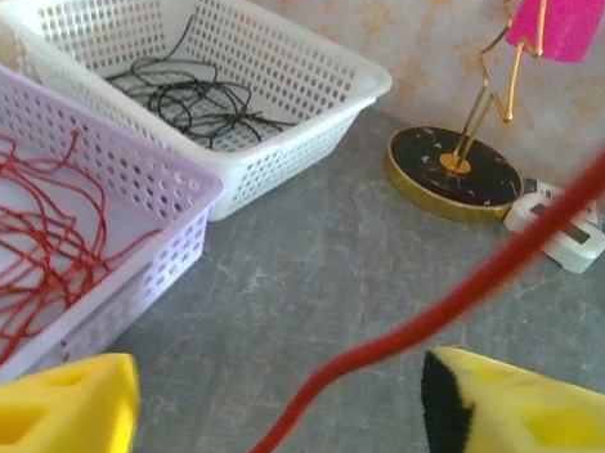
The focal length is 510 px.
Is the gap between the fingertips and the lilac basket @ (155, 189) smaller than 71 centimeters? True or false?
true
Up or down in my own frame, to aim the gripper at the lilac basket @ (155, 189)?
down
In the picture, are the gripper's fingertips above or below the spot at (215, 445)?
above
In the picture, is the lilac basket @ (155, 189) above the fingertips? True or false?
true
